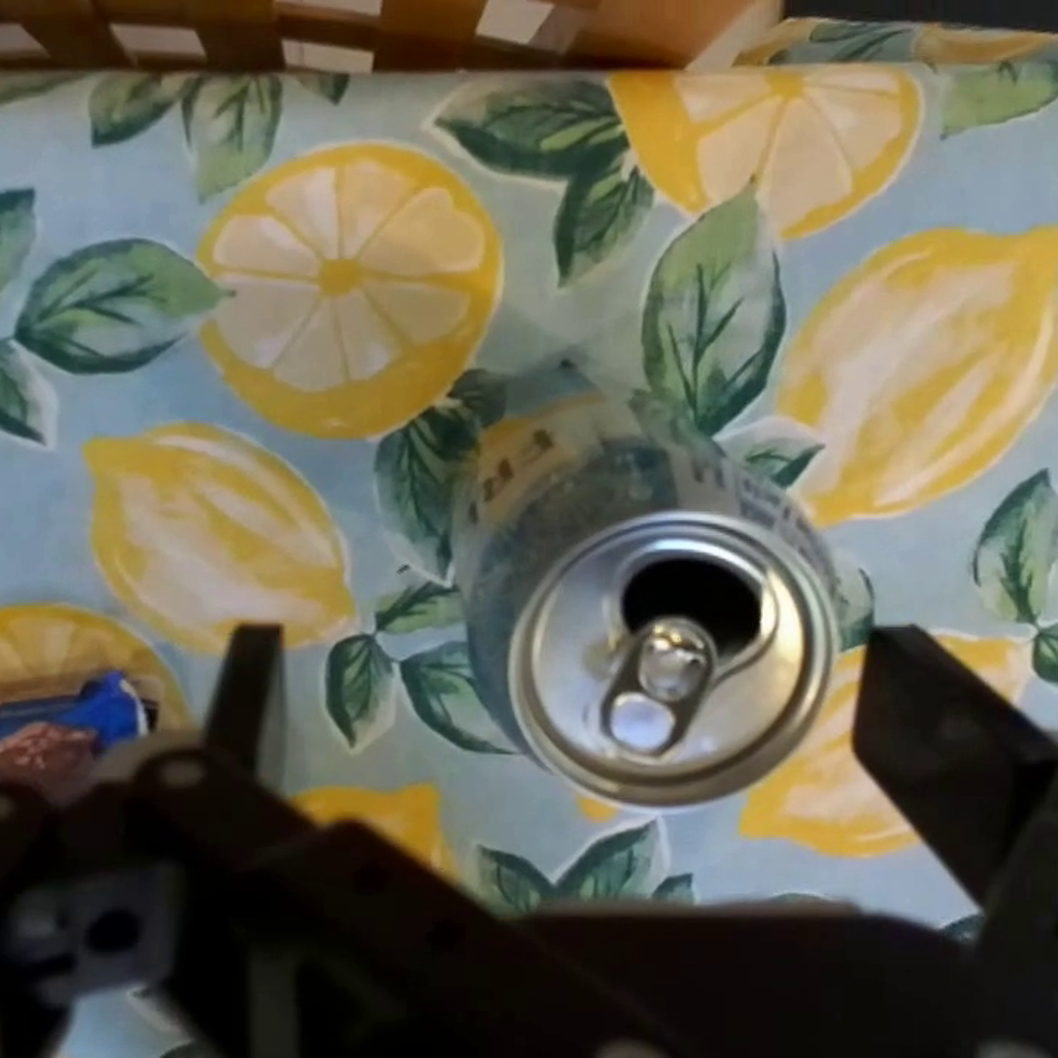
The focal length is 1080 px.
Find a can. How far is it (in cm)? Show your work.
Location: (644, 570)
Edges: (544, 766), (717, 448)
Span in pixels = sqrt((717 - 544)**2 + (766 - 448)**2) = 362 px
True span ~ 6.2 cm
Distance from the camera = focal length * true span / span in pixels = 1080 * 6.2 / 362 = 18.5 cm
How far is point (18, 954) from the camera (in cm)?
9.6
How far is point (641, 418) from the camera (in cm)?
20.6
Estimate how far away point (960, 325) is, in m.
0.278
